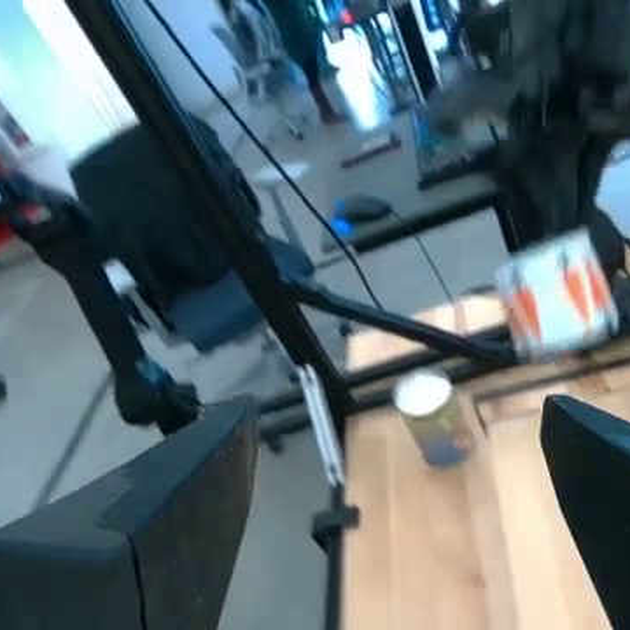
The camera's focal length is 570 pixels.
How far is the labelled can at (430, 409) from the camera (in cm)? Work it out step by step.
Physical size: about 11.6 cm
Endpoints: (412, 374), (457, 463)
Size in pixels = sqrt((457 - 412)^2 + (463 - 374)^2) = 100 px
Depth = focal length * physical size / size in pixels = 570 * 11.6 / 100 = 66.1 cm
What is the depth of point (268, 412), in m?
0.867
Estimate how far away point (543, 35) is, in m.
0.334
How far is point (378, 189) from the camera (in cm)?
121.3
